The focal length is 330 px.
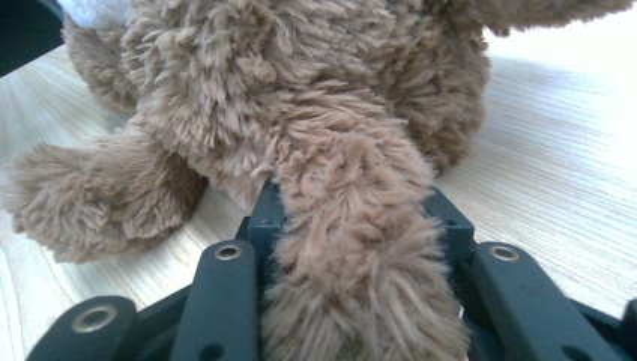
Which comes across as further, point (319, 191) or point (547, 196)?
point (547, 196)

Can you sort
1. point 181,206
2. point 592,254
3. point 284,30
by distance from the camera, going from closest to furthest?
point 284,30 → point 592,254 → point 181,206

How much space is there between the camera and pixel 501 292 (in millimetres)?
59

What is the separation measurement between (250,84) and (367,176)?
0.130 ft

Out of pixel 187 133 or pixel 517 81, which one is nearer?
pixel 187 133

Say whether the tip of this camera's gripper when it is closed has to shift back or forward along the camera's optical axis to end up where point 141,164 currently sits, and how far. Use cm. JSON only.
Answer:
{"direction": "forward", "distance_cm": 2.7}

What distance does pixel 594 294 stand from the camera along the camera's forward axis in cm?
10.2

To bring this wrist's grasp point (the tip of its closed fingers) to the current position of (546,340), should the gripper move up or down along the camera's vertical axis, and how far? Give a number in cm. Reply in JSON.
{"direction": "down", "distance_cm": 1.7}

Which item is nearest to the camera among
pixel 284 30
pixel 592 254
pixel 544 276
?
pixel 544 276

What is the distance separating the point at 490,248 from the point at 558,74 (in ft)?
0.48

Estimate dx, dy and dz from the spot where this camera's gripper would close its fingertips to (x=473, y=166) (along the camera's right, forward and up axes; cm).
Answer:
(6.0, 3.2, 1.3)

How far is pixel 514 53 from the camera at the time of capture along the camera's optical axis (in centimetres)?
18.7

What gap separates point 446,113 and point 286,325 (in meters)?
0.08

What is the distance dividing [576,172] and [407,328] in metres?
0.11

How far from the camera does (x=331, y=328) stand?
6.3 cm

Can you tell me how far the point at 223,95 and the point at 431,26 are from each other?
0.06 m

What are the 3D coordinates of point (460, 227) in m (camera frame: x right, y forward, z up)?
(0.032, 0.073, -0.011)

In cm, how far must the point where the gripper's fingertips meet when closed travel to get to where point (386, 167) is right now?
3.7

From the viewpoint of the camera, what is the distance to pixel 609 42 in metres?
0.17

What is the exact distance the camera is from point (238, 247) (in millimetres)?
74

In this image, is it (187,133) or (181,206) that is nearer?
(187,133)

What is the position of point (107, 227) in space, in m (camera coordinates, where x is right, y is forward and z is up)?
(-0.087, 0.134, -0.020)

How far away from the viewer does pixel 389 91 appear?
0.09 meters

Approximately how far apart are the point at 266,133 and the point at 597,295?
0.370ft

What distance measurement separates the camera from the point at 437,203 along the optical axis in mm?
82

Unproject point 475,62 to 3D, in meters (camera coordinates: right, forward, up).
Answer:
(0.051, 0.105, 0.038)

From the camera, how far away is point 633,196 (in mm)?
118
